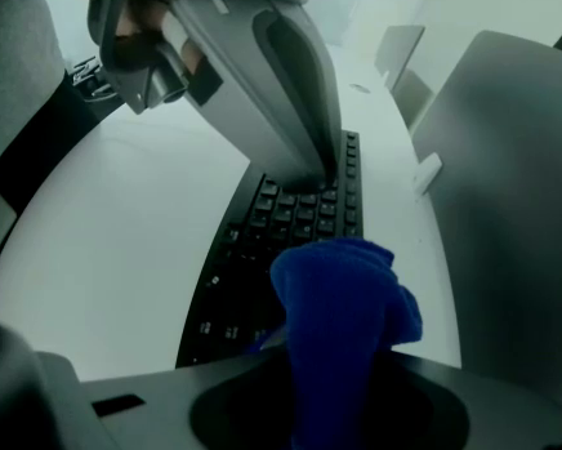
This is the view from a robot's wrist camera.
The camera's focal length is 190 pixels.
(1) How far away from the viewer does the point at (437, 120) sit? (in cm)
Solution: about 23.2 centimetres
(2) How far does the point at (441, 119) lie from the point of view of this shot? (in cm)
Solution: about 22.2 centimetres
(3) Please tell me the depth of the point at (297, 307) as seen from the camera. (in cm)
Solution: about 7.9 centimetres
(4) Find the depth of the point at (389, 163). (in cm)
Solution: about 28.9 centimetres
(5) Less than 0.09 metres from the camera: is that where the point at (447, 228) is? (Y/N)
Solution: N
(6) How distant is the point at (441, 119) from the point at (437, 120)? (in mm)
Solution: about 10 millimetres
